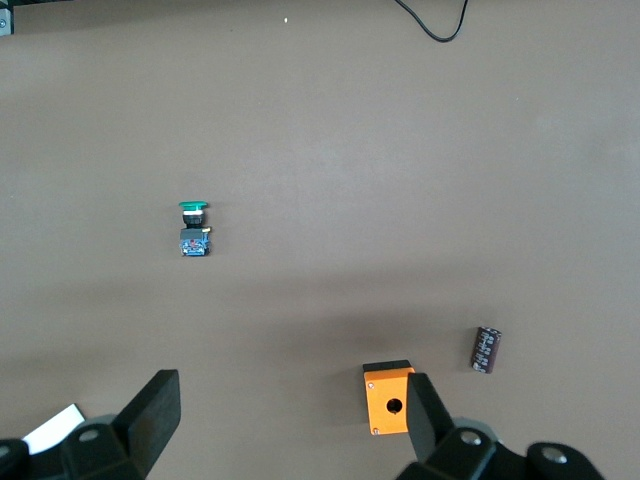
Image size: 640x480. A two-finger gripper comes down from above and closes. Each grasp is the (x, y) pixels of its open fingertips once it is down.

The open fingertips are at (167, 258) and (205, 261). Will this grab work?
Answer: No

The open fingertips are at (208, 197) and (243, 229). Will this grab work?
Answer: No

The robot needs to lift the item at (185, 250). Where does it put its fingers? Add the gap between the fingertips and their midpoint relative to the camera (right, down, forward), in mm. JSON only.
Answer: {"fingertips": [[178, 228], [218, 228]], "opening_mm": 60, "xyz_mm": [-184, -19, 573]}

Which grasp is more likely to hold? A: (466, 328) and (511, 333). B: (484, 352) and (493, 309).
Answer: A

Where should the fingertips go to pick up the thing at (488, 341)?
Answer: [[466, 340], [502, 350]]

